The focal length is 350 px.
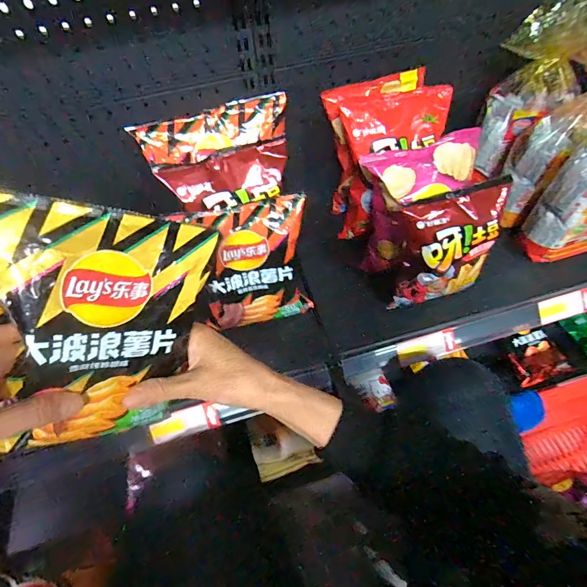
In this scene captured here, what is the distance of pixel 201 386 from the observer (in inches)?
12.40

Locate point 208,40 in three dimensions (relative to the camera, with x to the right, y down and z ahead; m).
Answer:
(-0.107, -0.321, 0.446)

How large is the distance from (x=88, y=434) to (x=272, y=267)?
0.858 feet

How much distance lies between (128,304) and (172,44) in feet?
1.18

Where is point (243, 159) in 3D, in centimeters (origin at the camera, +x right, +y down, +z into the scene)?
(-6.6, -17.5, 45.9)

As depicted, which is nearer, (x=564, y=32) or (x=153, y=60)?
(x=153, y=60)

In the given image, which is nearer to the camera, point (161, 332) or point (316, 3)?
point (161, 332)

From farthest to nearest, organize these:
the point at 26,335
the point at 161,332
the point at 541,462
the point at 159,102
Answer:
the point at 541,462 → the point at 159,102 → the point at 161,332 → the point at 26,335

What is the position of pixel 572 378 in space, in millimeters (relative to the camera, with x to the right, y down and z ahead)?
(605, 184, 762)

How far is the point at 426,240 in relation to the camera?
444mm

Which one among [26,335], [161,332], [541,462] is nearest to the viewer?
[26,335]

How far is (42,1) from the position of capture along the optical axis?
37.4 centimetres

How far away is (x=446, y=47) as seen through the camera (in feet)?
1.75

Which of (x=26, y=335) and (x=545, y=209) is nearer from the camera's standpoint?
(x=26, y=335)

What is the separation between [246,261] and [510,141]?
490 millimetres

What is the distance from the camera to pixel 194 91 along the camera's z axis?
482 mm

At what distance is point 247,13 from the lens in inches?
17.19

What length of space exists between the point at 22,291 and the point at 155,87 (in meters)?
0.36

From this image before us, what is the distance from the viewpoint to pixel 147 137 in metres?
0.48

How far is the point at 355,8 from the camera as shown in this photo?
18.25 inches

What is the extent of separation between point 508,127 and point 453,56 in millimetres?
148

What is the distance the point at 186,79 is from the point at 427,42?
13.95 inches

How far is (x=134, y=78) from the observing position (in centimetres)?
45.1
